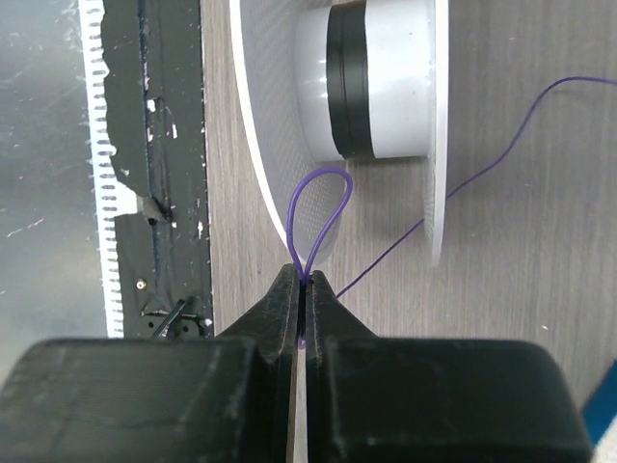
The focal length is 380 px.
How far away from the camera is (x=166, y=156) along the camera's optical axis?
0.36 m

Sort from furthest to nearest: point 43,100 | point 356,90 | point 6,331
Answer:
1. point 6,331
2. point 43,100
3. point 356,90

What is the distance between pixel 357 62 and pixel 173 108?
0.764ft

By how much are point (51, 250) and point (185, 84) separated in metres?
0.24

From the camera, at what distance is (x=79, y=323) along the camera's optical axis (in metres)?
0.42

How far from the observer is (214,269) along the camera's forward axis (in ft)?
1.20

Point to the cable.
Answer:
(327, 173)

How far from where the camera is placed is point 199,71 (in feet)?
1.10

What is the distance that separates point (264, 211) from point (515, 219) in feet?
0.68

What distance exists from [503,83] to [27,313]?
540mm

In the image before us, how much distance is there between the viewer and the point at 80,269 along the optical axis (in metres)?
0.41

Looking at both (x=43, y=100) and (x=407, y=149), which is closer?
(x=407, y=149)

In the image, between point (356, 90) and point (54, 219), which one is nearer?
point (356, 90)

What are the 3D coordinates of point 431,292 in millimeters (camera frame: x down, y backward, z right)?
(51, -314, 101)

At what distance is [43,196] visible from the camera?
40.2cm

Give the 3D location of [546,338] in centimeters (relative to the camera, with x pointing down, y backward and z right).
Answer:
(8.5, -29.6, 18.7)

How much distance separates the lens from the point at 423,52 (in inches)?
6.47

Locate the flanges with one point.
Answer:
(265, 126)

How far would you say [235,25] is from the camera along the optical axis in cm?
12.0
